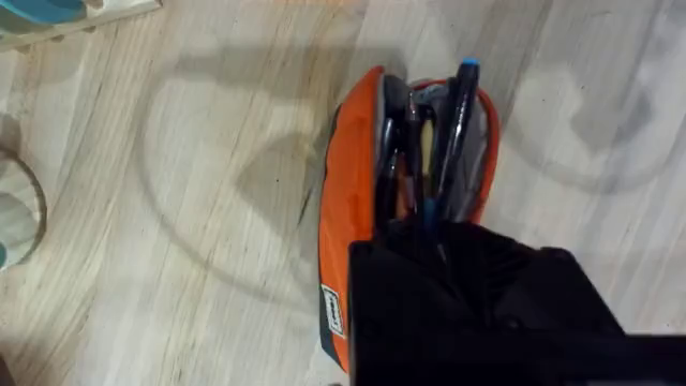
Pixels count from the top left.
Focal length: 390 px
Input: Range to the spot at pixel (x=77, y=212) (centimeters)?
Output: 29.8
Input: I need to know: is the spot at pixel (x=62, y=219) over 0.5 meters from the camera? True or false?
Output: False.
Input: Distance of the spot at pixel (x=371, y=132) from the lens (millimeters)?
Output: 218
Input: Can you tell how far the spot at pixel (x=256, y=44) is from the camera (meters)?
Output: 0.292
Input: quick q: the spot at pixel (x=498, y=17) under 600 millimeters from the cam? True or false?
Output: True.
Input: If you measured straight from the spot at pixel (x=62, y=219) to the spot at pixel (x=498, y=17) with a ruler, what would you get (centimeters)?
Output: 37.1
